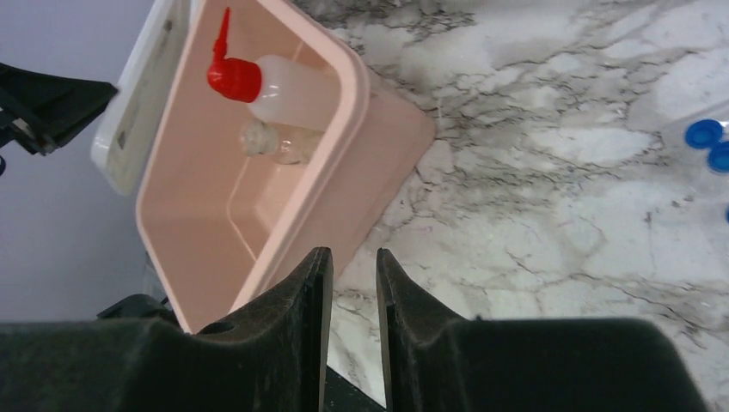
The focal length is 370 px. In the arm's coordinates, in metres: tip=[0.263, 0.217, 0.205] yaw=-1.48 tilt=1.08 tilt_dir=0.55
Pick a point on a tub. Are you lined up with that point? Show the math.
Tub: at (337, 146)
Where the gripper would land, going straight down: (514, 238)
Error right in the picture ≈ -0.052 m
Error up in the picture ≈ 0.058 m
Picture right, in the arm's axes = (cos(yaw), sin(yaw)) = (cos(-1.48), sin(-1.48)) = (0.091, -0.996)
Picture up, in the arm's axes = (-sin(yaw), cos(yaw)) = (0.996, 0.091)
Move = error right · picture right + error up · picture up = -0.052 · (0.091, -0.996) + 0.058 · (0.996, 0.091) = (0.053, 0.057) m
New position = tip + move = (0.263, 0.217) + (0.053, 0.057) = (0.316, 0.274) m
Length of the move = √(0.053² + 0.057²) = 0.078 m
Lined up (within 0.02 m)? 0.078 ≥ 0.02, so no
